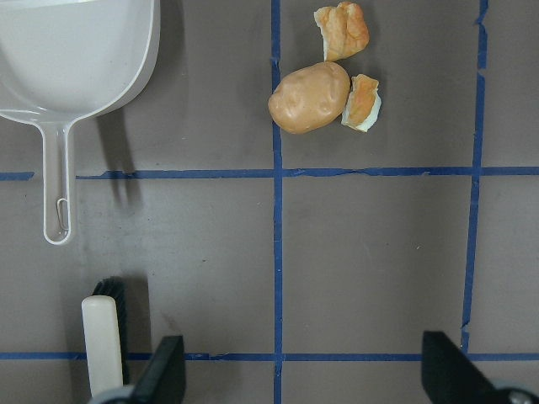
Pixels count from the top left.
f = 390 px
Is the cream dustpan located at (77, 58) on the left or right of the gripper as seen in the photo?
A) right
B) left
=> B) left
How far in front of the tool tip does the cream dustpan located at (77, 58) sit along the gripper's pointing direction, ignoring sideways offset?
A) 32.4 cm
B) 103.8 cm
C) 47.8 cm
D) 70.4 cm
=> A) 32.4 cm
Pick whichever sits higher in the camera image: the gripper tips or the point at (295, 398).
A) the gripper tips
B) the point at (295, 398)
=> A) the gripper tips
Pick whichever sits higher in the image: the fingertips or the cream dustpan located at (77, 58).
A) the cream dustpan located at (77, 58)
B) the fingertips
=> A) the cream dustpan located at (77, 58)
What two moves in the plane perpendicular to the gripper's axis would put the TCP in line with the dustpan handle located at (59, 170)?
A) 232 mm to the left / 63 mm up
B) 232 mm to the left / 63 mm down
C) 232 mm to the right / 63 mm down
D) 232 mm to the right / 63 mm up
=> A) 232 mm to the left / 63 mm up
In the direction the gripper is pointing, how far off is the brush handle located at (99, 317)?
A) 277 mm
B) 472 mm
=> A) 277 mm
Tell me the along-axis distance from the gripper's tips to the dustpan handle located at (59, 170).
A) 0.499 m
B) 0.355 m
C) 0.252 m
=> C) 0.252 m
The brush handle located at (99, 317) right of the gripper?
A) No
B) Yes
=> A) No
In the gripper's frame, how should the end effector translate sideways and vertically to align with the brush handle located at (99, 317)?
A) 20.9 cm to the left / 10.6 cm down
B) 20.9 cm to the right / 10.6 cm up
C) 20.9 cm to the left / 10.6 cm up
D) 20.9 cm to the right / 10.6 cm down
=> A) 20.9 cm to the left / 10.6 cm down
